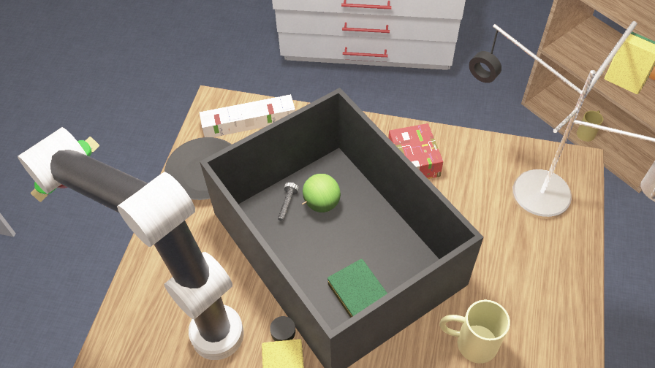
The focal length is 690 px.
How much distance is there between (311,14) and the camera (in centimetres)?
238.6

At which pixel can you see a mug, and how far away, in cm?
[484,325], 118.2 cm

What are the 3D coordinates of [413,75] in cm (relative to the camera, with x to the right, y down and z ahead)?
(33.9, -42.8, 270.3)

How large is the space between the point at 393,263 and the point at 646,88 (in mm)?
1430

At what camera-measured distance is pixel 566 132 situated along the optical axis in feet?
3.88

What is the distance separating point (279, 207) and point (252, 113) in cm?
22.4

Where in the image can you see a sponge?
[632,63]

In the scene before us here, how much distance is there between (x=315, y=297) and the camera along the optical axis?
122.7cm

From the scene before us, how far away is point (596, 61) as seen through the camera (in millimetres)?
2327

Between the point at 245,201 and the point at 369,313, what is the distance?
420mm

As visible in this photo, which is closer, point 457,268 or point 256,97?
point 457,268

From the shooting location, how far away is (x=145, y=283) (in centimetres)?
125.2

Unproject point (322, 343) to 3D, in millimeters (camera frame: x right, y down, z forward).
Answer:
(-7, 249, 1067)

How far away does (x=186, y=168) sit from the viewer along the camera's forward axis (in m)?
1.40

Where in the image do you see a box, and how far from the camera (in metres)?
(245, 116), 1.428 metres

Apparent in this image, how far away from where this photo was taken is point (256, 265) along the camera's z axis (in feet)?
4.02

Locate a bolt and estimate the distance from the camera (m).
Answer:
(289,191), 1.337 m

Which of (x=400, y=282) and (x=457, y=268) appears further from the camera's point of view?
(x=400, y=282)

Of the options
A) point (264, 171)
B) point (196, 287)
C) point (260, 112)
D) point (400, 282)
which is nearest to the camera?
point (196, 287)

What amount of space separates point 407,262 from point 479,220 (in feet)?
0.56

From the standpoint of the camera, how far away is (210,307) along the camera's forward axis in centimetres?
104.5
